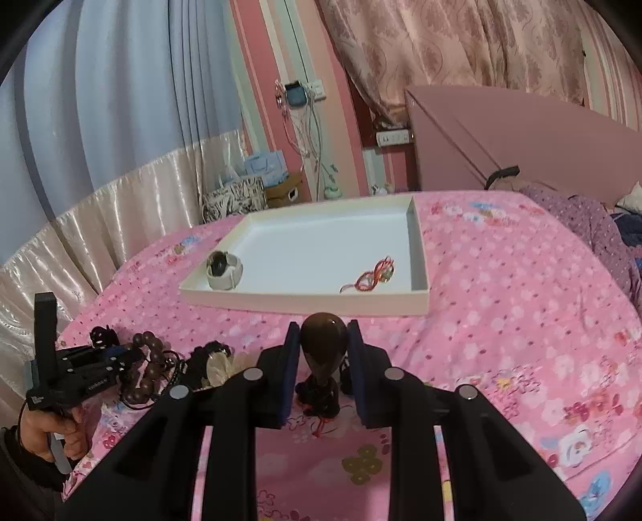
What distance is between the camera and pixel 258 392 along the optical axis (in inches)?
2.80

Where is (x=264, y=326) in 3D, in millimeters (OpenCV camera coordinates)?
(-65, 71, 269)

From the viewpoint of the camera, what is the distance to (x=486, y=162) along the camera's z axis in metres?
0.799

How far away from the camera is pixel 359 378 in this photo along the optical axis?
7.9cm

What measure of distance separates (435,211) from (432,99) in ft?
2.394

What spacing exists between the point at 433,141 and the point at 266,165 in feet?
2.459

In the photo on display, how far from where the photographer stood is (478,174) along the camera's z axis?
831 mm

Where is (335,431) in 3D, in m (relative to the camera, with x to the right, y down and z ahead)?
(0.010, 0.125, 0.154)

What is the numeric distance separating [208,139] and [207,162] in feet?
0.325

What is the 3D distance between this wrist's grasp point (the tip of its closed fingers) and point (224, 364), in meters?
0.114

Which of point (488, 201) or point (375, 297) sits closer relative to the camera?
point (375, 297)

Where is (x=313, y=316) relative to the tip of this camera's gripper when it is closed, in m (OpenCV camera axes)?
(-0.005, -0.011, -0.010)

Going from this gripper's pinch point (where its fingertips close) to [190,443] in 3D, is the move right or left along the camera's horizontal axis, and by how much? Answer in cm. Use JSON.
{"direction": "left", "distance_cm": 4.0}

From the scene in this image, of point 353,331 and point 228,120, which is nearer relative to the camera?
point 353,331

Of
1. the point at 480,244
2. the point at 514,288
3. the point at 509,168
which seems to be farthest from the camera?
the point at 509,168

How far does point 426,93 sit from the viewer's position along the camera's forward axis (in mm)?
760

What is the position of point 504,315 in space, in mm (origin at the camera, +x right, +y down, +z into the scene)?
(181, 52, 192)

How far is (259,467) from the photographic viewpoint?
0.439ft

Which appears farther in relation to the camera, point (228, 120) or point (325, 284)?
point (228, 120)

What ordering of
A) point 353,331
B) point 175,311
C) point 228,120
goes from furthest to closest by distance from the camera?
point 228,120 > point 175,311 > point 353,331

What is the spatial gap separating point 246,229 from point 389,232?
282mm

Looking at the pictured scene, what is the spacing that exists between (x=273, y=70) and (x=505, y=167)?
111.9cm

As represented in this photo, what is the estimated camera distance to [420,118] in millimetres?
806

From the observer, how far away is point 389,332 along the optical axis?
8.82 inches

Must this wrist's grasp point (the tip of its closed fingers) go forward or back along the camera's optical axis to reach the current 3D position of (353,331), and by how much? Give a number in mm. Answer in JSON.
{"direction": "back", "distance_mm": 21}

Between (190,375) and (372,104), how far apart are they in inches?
42.95

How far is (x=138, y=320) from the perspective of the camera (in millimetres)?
326
